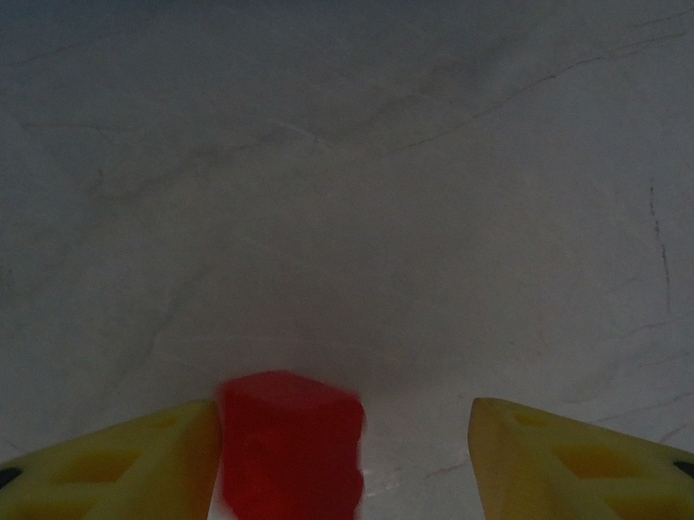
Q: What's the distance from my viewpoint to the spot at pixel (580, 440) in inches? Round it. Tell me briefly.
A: Close to 3 inches.
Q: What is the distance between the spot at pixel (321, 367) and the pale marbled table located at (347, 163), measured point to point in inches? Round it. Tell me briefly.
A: roughly 2 inches
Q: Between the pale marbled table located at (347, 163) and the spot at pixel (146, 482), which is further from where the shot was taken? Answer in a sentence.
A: The pale marbled table located at (347, 163), it's more distant.
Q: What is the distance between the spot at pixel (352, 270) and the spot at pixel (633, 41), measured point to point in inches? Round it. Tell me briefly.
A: Just about 5 inches.
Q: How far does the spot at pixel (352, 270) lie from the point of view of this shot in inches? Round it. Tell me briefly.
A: About 5 inches from the camera.
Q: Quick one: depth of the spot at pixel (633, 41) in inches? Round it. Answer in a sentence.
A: I'd estimate 5 inches.
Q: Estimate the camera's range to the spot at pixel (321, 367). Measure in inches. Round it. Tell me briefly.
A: About 5 inches from the camera.
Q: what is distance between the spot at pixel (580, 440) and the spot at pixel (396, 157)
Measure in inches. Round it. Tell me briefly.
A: About 3 inches apart.
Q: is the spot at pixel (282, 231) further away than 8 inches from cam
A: no
